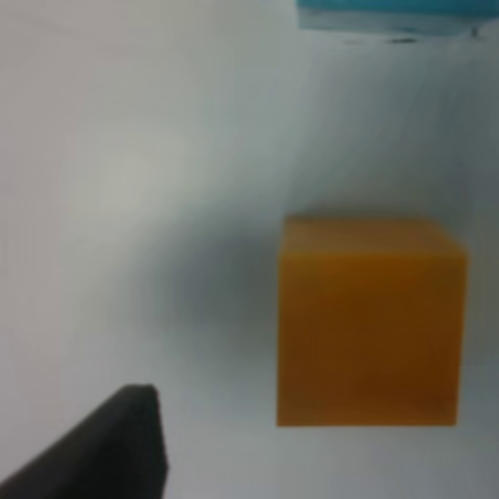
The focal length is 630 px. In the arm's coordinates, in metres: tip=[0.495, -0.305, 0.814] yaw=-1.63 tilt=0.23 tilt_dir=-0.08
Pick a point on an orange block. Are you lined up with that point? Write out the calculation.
Orange block: at (373, 288)
Spot straight below the gripper: (337, 381)
Gap right in the picture ≈ 0.007 m
Gap up in the picture ≈ 0.020 m
Picture right, in the arm's axes = (cos(yaw), sin(yaw)) = (cos(-1.63), sin(-1.63)) = (-0.059, -0.998)
Picture up, in the arm's axes = (-sin(yaw), cos(yaw)) = (0.998, -0.059)
Move = gap right · picture right + gap up · picture up = 0.007 · (-0.059, -0.998) + 0.020 · (0.998, -0.059) = (0.020, -0.008) m
New position = tip + move = (0.495, -0.305) + (0.020, -0.008) = (0.515, -0.313) m
Distance to move = √(0.020² + (-0.008)²) = 0.022 m
Lined up (within 0.02 m)? 0.022 ≥ 0.02, so no
